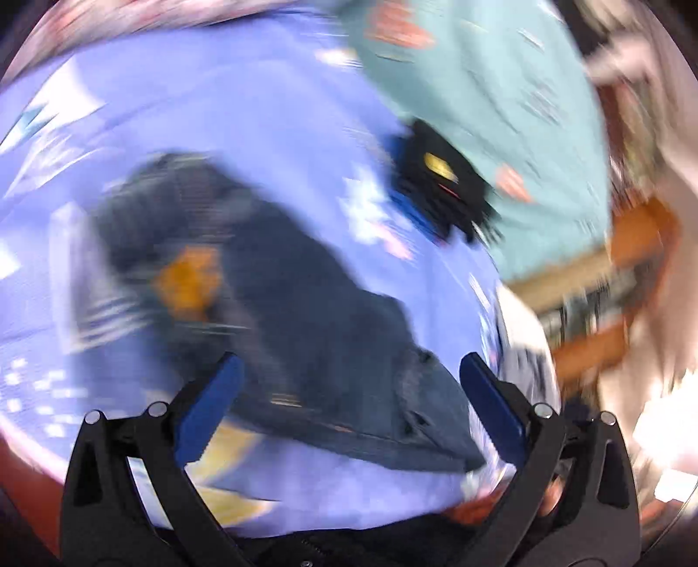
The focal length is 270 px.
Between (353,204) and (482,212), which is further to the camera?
(482,212)

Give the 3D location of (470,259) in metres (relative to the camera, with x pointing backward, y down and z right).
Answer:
(-0.774, -0.058, 0.375)

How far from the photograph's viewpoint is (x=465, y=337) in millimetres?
577

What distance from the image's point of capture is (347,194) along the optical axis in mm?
382

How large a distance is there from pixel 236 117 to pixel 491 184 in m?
0.768

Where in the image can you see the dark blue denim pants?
[305,313]

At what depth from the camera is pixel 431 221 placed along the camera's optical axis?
1.746ft

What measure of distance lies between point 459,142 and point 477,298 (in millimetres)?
472

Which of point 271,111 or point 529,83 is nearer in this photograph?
point 271,111

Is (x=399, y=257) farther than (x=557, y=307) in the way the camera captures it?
No

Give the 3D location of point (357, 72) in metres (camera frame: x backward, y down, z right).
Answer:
(-0.532, -0.517, 0.022)

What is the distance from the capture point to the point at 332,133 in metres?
0.393

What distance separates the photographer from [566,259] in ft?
3.407

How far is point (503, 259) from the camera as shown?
39.17 inches

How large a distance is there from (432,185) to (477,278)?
46.8cm

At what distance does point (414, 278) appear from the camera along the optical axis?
0.456m

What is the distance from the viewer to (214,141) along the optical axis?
22.0 centimetres

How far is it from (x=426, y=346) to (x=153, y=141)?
0.435 metres
